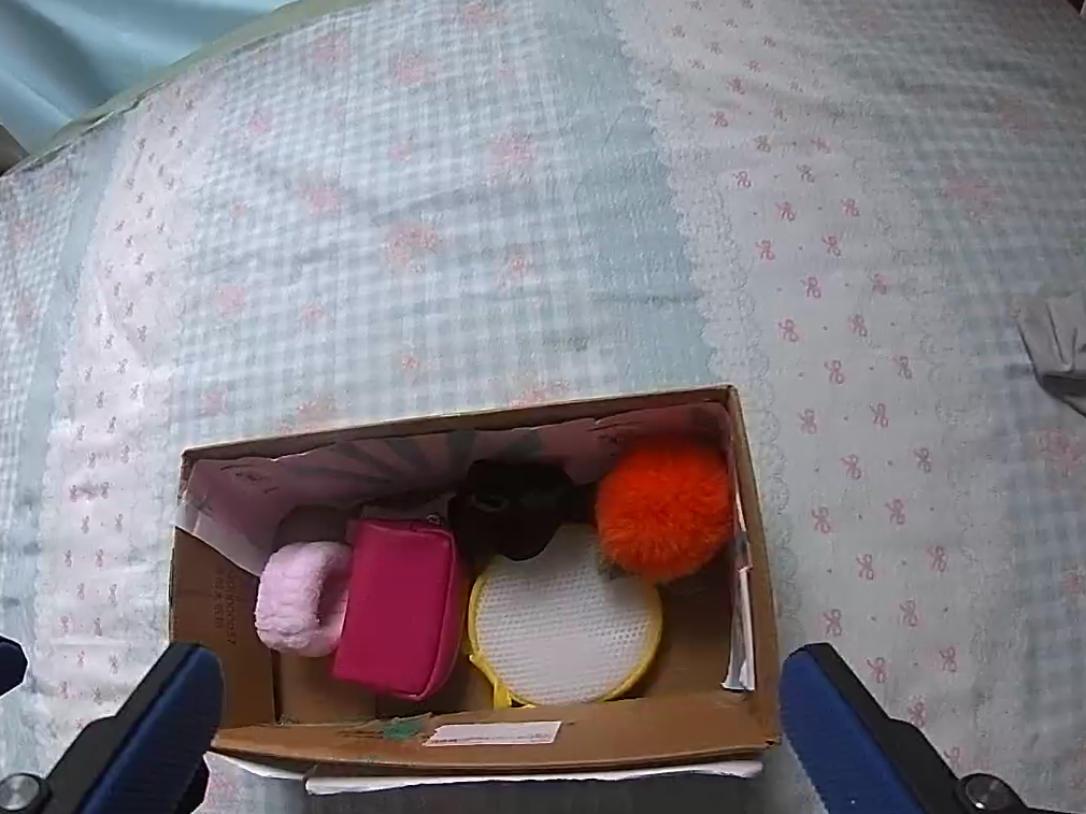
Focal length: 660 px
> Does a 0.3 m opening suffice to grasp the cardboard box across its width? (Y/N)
Y.
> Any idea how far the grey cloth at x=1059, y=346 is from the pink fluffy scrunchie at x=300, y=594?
0.513 m.
